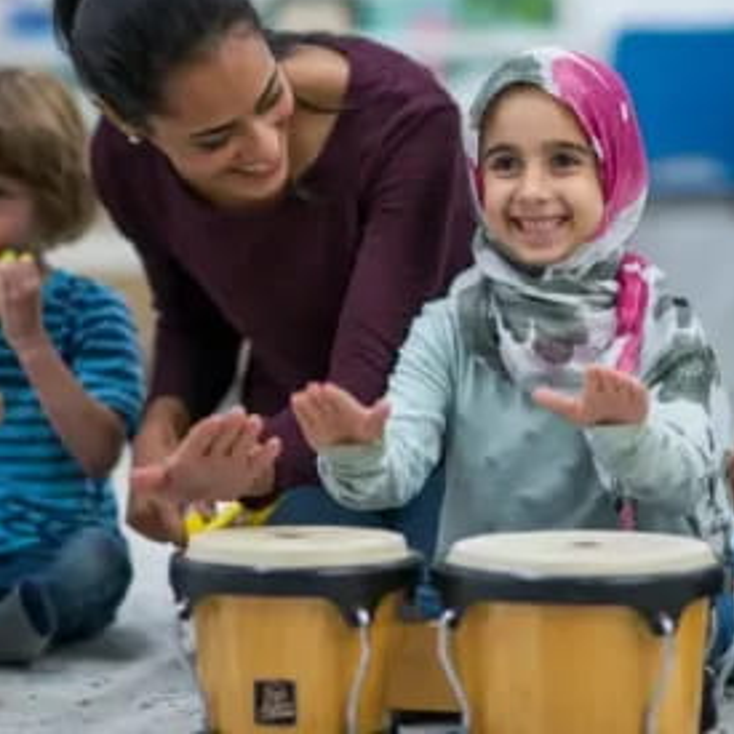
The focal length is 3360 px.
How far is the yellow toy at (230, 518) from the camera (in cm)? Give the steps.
Edge pixels: (183, 524), (276, 507)
Physical size: about 9.4 cm
Size in pixels = sqrt((276 - 183)^2 + (524 - 507)^2) = 95 px
Distance = focal length * physical size / size in pixels = 3360 * 9.4 / 95 = 332.5 cm
